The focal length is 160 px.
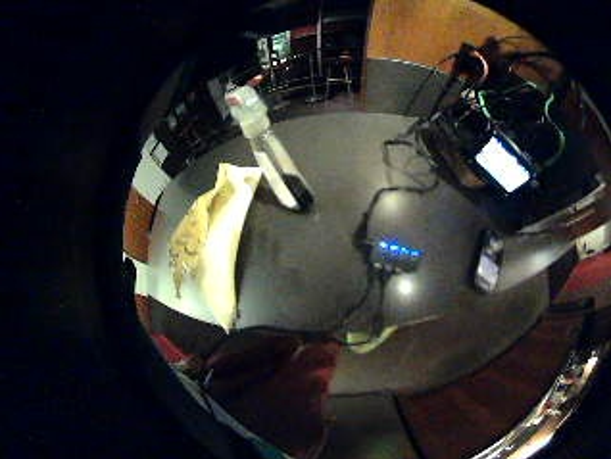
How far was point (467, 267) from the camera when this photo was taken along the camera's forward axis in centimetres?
18.9

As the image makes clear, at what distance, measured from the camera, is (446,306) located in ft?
0.609

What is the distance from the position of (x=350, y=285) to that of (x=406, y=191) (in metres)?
0.230

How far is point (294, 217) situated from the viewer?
0.331m

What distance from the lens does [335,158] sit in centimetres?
35.5

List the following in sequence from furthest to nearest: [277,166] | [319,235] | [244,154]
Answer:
[244,154], [319,235], [277,166]

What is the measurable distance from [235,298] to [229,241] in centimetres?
12.1

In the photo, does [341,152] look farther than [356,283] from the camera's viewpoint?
Yes

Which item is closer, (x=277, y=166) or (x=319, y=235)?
(x=277, y=166)

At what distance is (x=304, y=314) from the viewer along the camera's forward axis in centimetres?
26.7

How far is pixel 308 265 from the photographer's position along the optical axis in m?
0.292

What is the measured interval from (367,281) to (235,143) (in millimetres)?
615

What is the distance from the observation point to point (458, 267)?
0.651 feet

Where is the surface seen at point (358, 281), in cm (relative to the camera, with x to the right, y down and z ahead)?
(8.9, 9.2, 25.5)

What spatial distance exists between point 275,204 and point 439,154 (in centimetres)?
44.5

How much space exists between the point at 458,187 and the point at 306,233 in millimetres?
382

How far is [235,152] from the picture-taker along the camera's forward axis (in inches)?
19.07

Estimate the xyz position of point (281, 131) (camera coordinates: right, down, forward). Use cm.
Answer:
(-9.9, -30.7, 44.9)

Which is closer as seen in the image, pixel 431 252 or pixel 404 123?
pixel 431 252

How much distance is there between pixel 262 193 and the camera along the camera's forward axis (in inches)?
14.95

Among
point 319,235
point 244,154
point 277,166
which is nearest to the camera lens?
point 277,166

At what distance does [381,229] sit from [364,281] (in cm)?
10.5

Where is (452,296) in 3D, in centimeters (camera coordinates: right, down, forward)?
(26.8, 13.5, 18.7)
